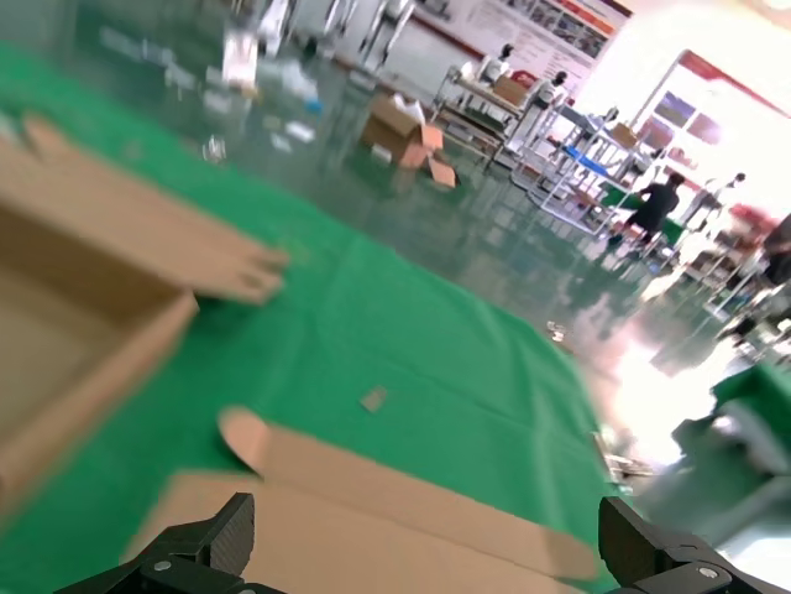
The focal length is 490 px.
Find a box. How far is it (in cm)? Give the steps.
Pixel: (509, 89)
Edge pixels: (495, 81), (526, 98)
Span in pixels = √((526 − 495)² + (98 − 81)²) = 35 px
True span ≈ 40.3 cm
Depth = focal length × true span / span in pixels = 490 × 40.3 / 35 = 564.2 cm
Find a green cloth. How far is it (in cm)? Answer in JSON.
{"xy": [487, 417], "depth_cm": 49.8}
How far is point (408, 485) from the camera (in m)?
0.370
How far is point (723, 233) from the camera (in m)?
5.282
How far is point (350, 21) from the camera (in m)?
5.991
